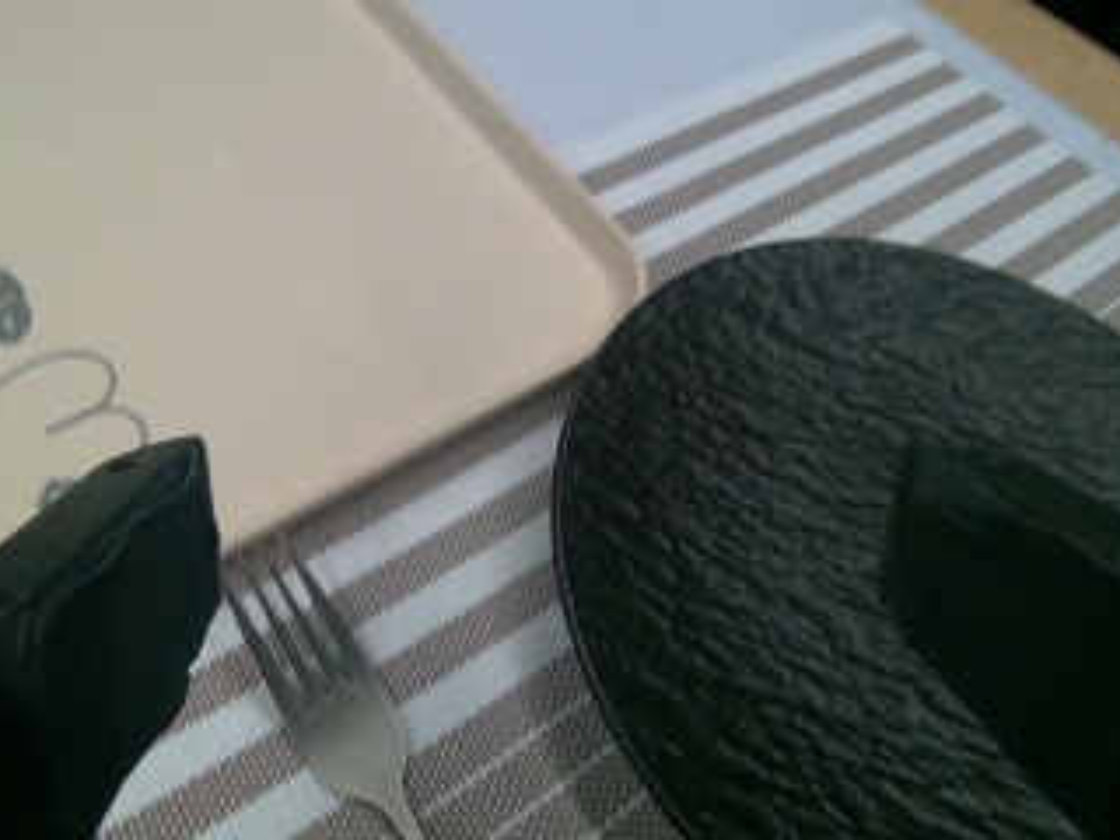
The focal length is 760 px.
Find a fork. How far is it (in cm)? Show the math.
Location: (341, 719)
Endpoints: (287, 723), (372, 673)
Span in the image = sqrt((372 - 287)^2 + (723 - 673)^2) = 99 px
Actual span: about 2.3 cm
Depth = focal length * actual span / span in the image = 760 * 2.3 / 99 = 17.7 cm
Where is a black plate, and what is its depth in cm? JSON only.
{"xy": [820, 351], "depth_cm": 23.7}
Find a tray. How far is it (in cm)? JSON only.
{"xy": [131, 222], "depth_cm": 25.5}
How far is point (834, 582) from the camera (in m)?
0.203
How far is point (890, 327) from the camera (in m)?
0.242
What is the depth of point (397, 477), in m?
0.220
